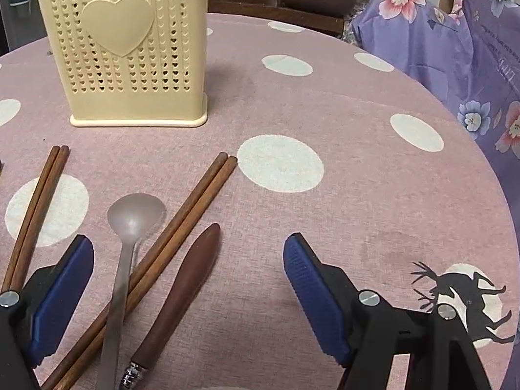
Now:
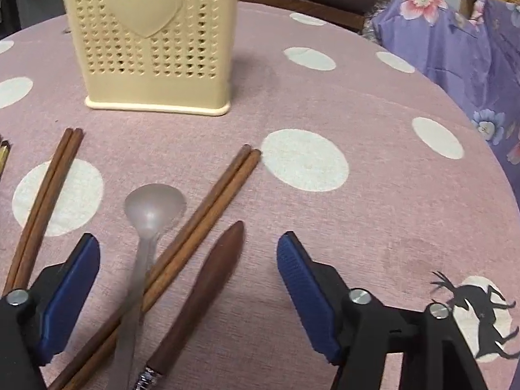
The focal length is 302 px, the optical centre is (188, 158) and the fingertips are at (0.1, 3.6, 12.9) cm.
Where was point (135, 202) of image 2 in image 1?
[118, 212]
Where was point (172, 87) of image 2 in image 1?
[150, 102]
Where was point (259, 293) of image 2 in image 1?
[237, 291]
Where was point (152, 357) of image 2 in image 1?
[136, 353]
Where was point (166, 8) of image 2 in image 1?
[140, 27]
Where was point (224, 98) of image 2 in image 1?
[201, 110]
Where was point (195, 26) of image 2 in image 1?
[168, 43]
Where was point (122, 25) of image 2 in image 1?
[100, 46]
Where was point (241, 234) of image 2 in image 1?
[218, 236]
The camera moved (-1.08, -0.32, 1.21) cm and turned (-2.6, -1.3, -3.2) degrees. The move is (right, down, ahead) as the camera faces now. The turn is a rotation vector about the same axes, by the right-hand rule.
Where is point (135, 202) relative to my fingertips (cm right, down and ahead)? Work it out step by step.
Same point in image 1: (118, 212)
Lens distortion: too large to triangulate
Depth by eye ≈ 18.6 cm
Right of the camera = (x - centre x) · depth / focal length = (135 - 188) · 18.6 / 302 = -3.3 cm
Down from the camera = (y - centre y) · depth / focal length = (202 - 158) · 18.6 / 302 = 2.7 cm
From the fingertips = (right, down, depth) - fingertips = (-3.3, 2.7, 18.6) - (0.1, 3.6, 12.9) = (-3.4, -0.9, 5.7) cm
Between the fingers? no
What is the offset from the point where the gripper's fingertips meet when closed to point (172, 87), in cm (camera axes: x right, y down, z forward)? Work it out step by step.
Same point in image 1: (150, 102)
Lens distortion: small
With the camera's turn undone = (150, 102) rotated by (2.6, 1.3, 3.2) degrees = (160, 86)
Parallax in x = 160 - 172 = -12 px
Pixels from centre = 160 - 188 = -28 px
Depth = (focal length · move right - pixels from centre · move ahead) / parallax = (302 · (-1.08) - (-28) · 1.21) / (-12) = (-326.16 - (-33.88)) / (-12) = -292.28 / (-12) = 24.4 cm
Right of the camera = (x - centre x) · depth / focal length = (172 - 188) · 24.4 / 302 = -1.3 cm
Down from the camera = (y - centre y) · depth / focal length = (87 - 158) · 24.4 / 302 = -5.7 cm
From the fingertips = (right, down, depth) - fingertips = (-1.3, -5.7, 24.4) - (0.1, 3.6, 12.9) = (-1.4, -9.3, 11.5) cm
Between the fingers? no
